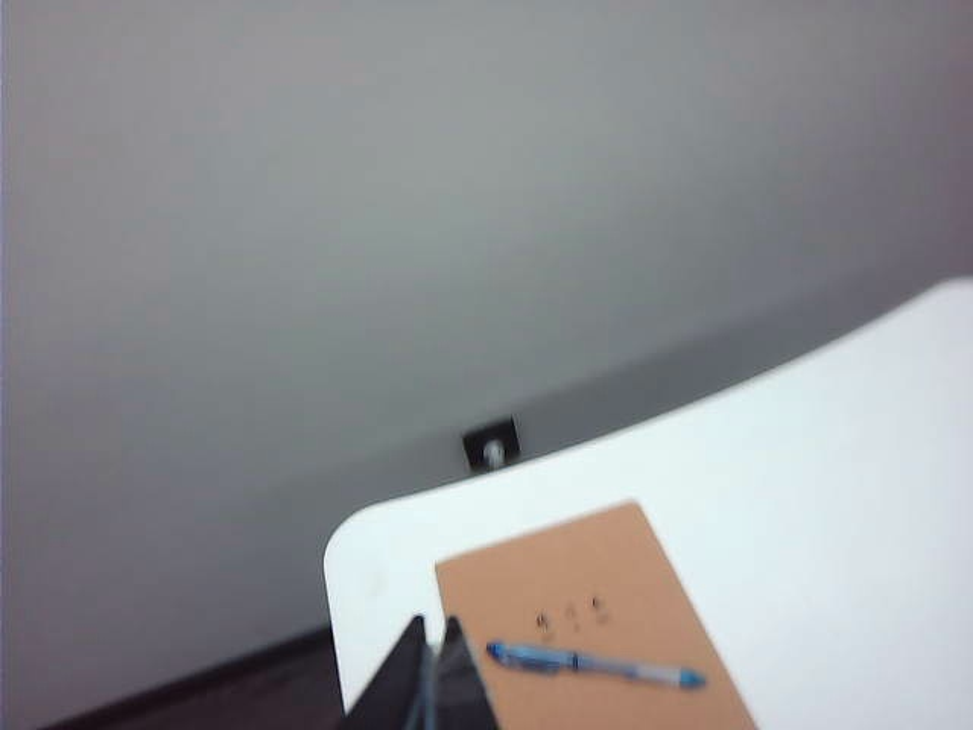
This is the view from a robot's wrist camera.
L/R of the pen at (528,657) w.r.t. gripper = Right
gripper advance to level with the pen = 10.5 inches
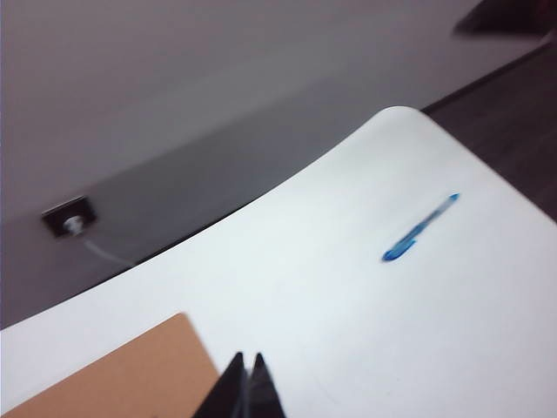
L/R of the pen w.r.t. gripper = Right
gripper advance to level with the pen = 13.0 inches
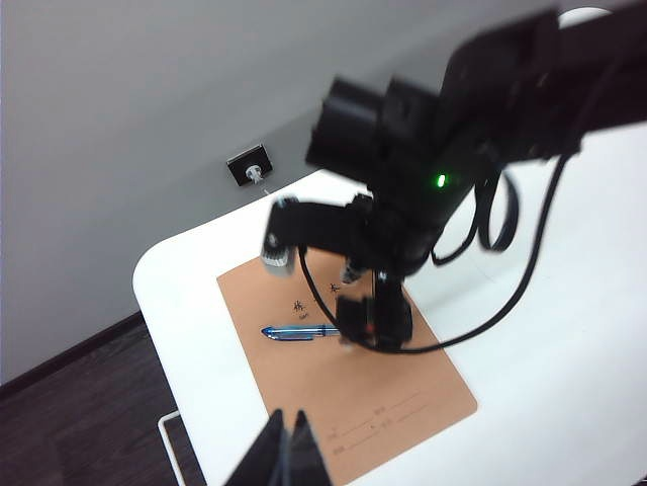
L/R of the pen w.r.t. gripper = Left
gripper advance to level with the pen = 12.0 inches
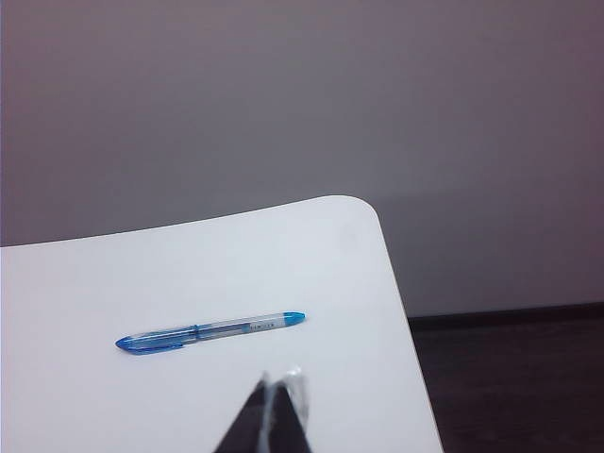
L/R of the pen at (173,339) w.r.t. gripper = Left
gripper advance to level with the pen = 7.4 inches
